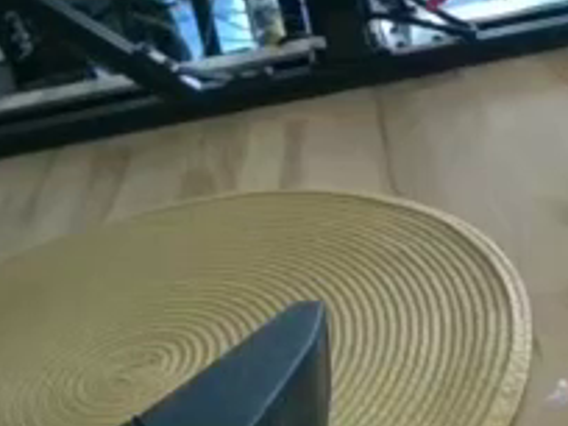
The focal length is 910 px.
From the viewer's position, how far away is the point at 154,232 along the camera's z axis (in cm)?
56.7

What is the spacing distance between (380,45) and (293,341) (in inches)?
26.33

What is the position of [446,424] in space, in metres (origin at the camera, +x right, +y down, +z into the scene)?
(0.062, 0.080, 0.340)

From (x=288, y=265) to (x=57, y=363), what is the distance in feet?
0.401

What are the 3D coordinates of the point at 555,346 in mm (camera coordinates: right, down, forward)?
(115, 56, 371)

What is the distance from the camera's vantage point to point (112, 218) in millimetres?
607

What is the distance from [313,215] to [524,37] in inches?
11.67

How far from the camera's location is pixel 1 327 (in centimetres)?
50.4

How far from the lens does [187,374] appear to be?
42.0cm

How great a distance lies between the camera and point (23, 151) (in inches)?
30.40

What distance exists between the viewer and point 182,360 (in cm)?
43.1

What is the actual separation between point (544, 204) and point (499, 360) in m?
0.148

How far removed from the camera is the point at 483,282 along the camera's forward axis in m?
0.423

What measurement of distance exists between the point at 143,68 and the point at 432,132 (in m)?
0.247

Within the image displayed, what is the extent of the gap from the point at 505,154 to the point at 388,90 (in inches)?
7.12

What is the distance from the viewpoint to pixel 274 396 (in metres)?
0.081

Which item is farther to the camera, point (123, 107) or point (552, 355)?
point (123, 107)

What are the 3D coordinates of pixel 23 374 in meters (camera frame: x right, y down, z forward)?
(-0.120, 0.076, 0.457)

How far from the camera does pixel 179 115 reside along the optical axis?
2.471 feet
